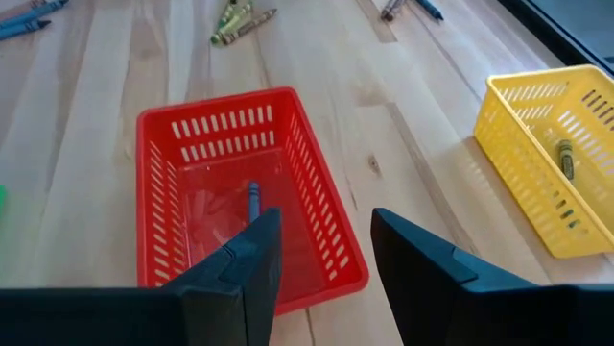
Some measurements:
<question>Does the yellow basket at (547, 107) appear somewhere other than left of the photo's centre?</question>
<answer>yes</answer>
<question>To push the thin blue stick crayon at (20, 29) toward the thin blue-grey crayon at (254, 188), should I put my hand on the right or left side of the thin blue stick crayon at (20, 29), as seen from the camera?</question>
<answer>left</answer>
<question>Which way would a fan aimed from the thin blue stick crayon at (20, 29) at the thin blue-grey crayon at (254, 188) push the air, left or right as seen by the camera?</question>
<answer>right</answer>
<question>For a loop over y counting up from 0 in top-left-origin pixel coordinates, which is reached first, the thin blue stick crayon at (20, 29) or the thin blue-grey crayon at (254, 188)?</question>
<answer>the thin blue stick crayon</answer>
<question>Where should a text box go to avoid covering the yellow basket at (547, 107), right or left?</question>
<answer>left</answer>
